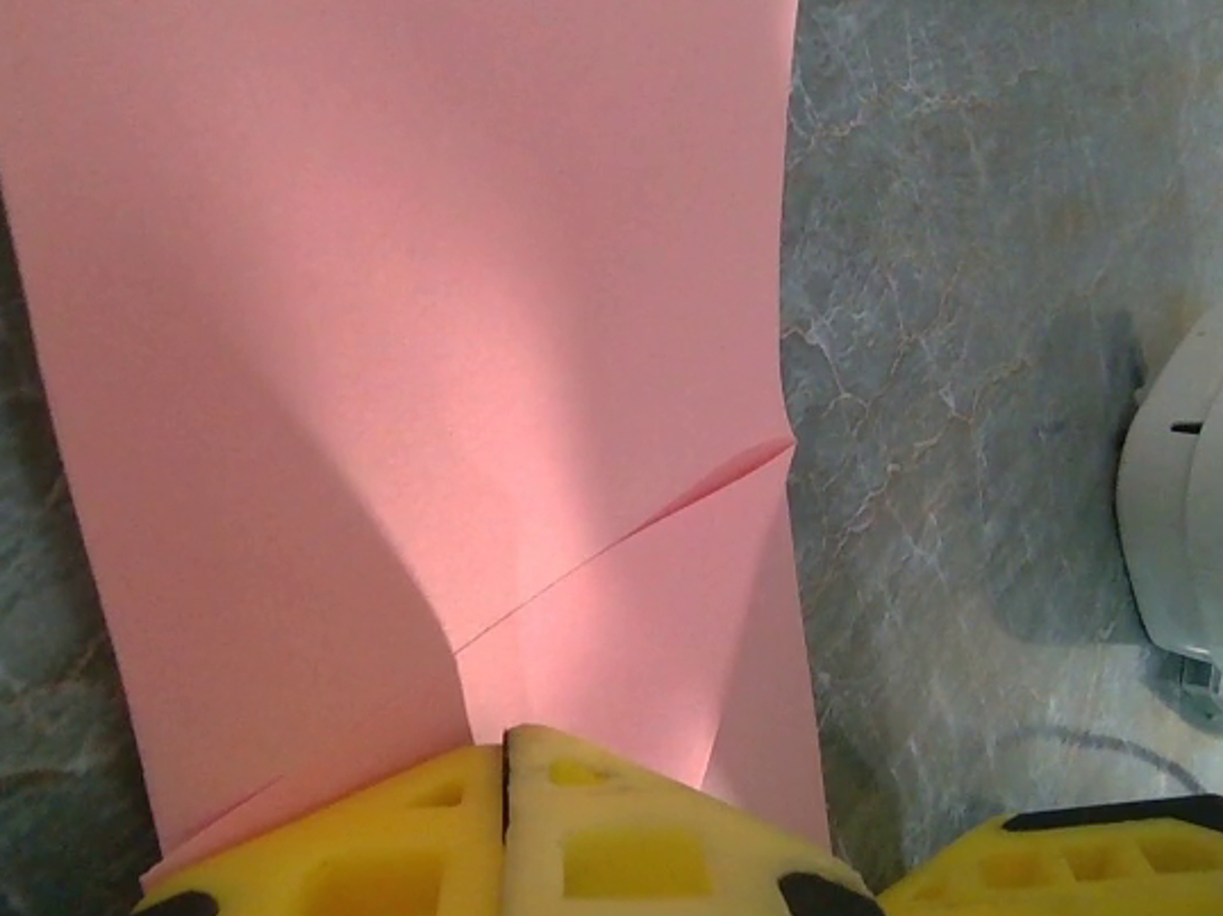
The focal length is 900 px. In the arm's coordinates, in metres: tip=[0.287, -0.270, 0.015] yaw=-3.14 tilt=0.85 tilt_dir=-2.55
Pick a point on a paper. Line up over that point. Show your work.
Paper: at (392, 194)
Going straight down, the gripper lands at: (496, 768)
Offset right in the picture ≈ -0.013 m
Offset up in the picture ≈ 0.059 m
Picture right, in the arm's axes = (cos(yaw), sin(yaw)) = (cos(-3.14), sin(-3.14)) = (-1.000, -0.002)
Picture up, in the arm's axes = (-sin(yaw), cos(yaw)) = (0.002, -1.000)
Move = offset right × picture right + offset up × picture up = -0.013 × (-1.000, -0.002) + 0.059 × (0.002, -1.000) = (0.013, -0.059) m
Target = tip + move = (0.287, -0.270) + (0.013, -0.059) = (0.300, -0.329) m
Length of the move = √(0.013² + (-0.059)²) = 0.060 m
Lined up to begin with (within 0.02 m)? 0.060 ≥ 0.02, so no
